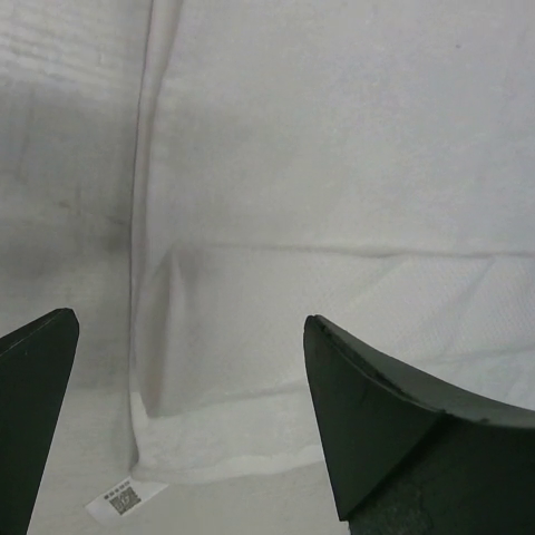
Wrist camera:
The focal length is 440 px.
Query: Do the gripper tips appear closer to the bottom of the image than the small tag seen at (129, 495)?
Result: No.
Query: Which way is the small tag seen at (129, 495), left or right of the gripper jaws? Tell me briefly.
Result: With the gripper as reference, the small tag seen at (129, 495) sits to the left.
